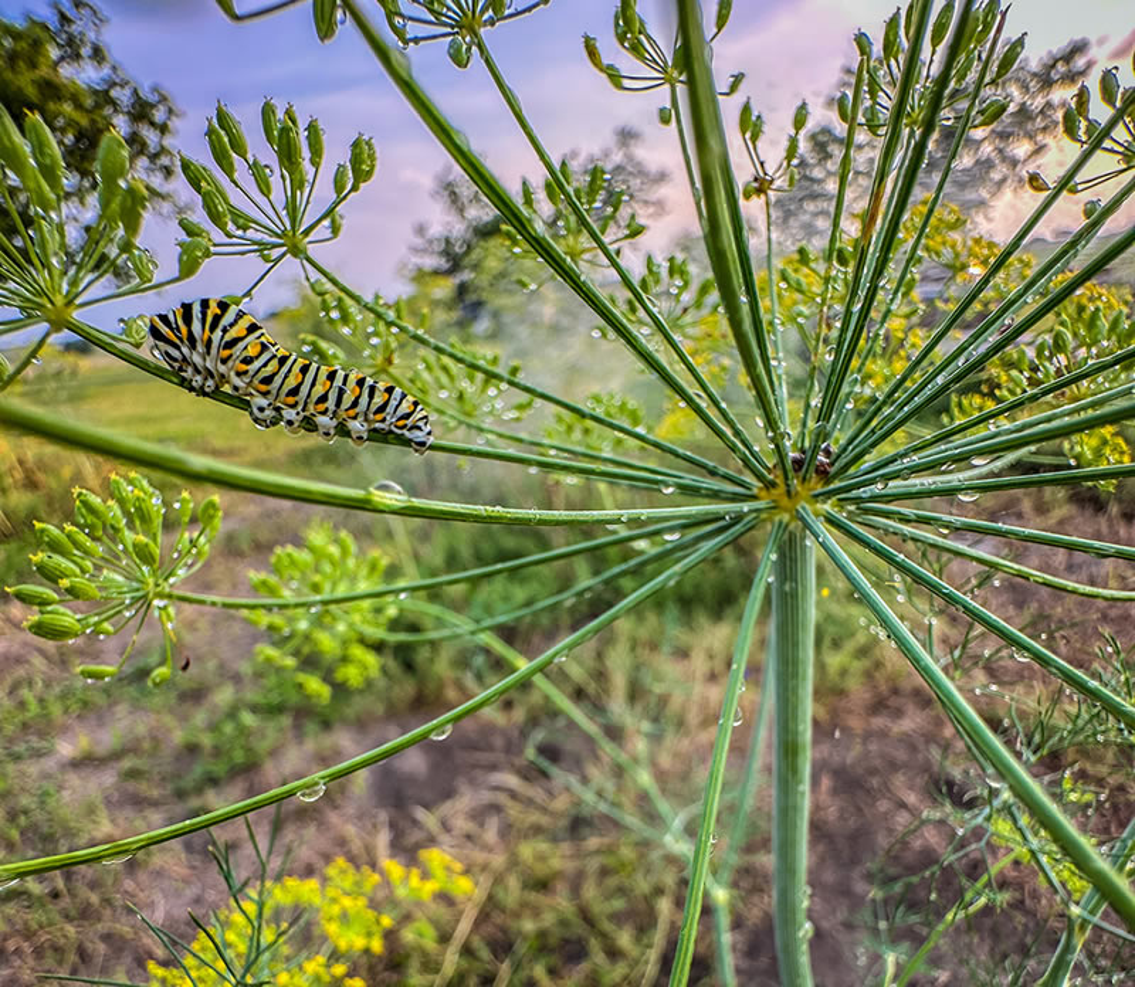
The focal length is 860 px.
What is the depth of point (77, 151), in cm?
11.3
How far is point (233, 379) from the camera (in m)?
0.091
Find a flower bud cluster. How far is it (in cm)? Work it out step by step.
Position in the image: (115, 565)
Endpoints: (33, 633), (214, 497)
Size in pixels = sqrt((214 - 33)^2 + (633 - 497)^2) = 226 px
Physical size ≈ 2.8 cm
Distance = focal length * physical size / size in pixels = 860 * 2.8 / 226 = 10.7 cm
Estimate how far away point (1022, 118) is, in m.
0.116
